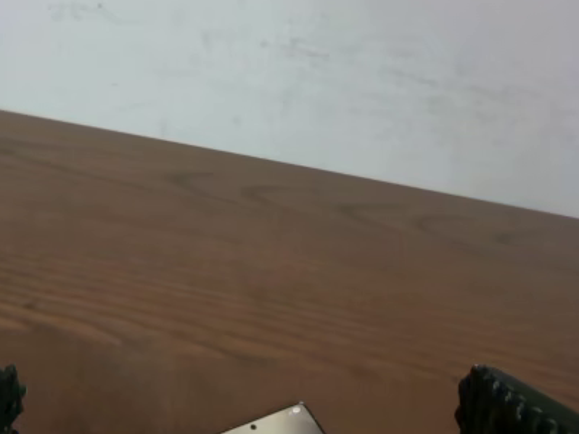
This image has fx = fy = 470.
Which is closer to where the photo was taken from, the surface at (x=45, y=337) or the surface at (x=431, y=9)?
It's the surface at (x=45, y=337).

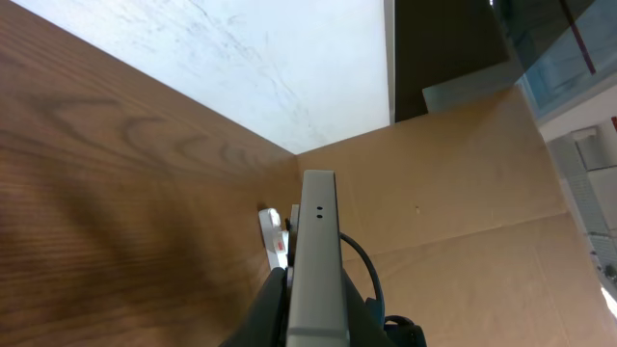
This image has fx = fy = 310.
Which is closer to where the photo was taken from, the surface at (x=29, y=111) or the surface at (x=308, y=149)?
It's the surface at (x=29, y=111).

